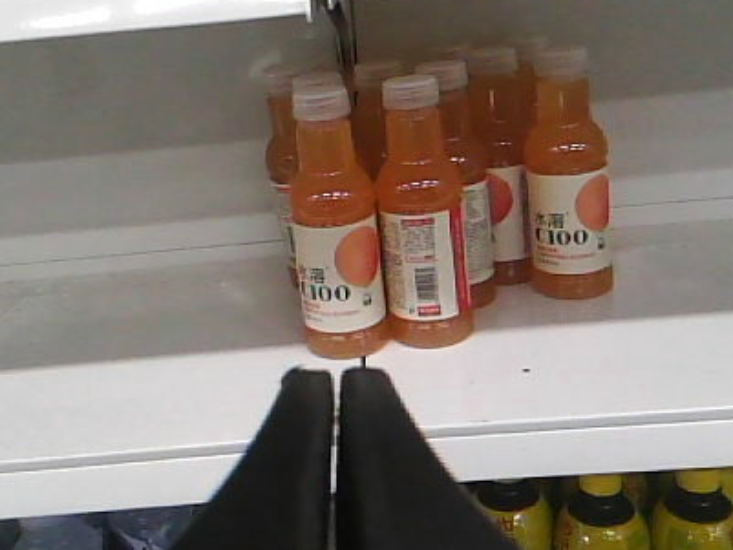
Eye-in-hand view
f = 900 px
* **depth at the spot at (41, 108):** 0.832 m
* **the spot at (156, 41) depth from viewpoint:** 0.807 m
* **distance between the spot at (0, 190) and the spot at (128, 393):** 0.324 m
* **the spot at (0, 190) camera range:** 0.861 m
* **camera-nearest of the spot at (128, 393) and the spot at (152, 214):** the spot at (128, 393)
